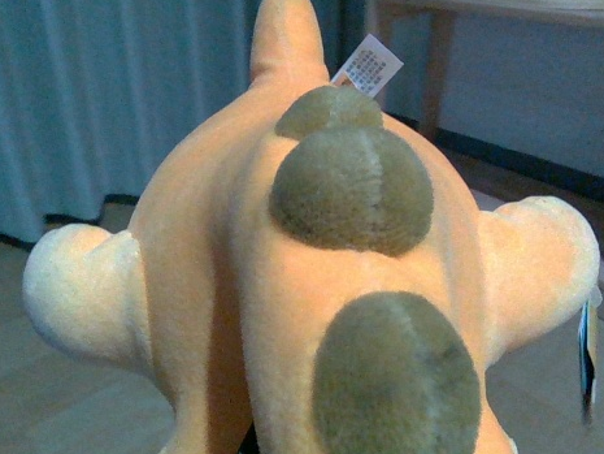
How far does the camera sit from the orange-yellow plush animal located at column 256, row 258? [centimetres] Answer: Depth: 7.2 cm.
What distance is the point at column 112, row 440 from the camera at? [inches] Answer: 27.7 in or so.
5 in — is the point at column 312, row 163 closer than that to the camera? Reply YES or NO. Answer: YES
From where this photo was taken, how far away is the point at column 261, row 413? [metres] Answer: Somewhere near 0.064 m.
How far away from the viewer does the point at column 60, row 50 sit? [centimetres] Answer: 101.1 cm from the camera.
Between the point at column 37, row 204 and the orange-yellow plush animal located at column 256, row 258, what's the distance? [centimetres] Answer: Somewhere around 123.5 cm.
